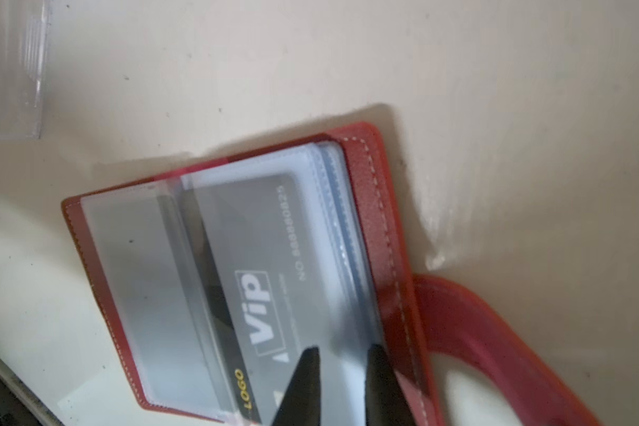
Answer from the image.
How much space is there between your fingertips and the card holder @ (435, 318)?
2.9 cm away.

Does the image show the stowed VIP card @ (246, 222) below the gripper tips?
No.

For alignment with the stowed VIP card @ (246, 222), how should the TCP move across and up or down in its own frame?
The gripper should go 2.8 cm left and 2.6 cm up.

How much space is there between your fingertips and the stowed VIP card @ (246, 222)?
4.7 cm away.

